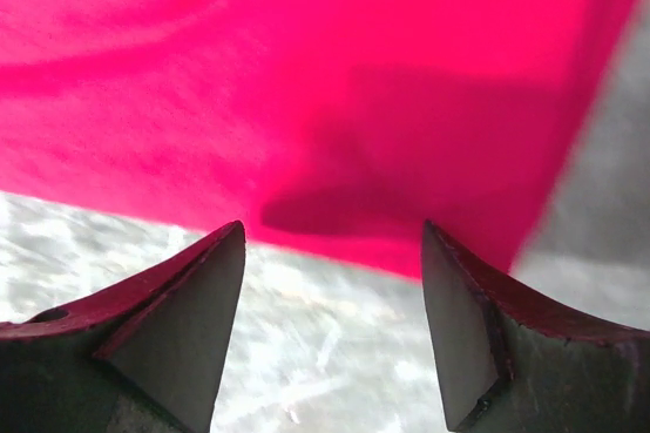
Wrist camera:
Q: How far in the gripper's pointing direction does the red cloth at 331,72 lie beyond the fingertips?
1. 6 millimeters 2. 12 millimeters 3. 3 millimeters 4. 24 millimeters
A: 4
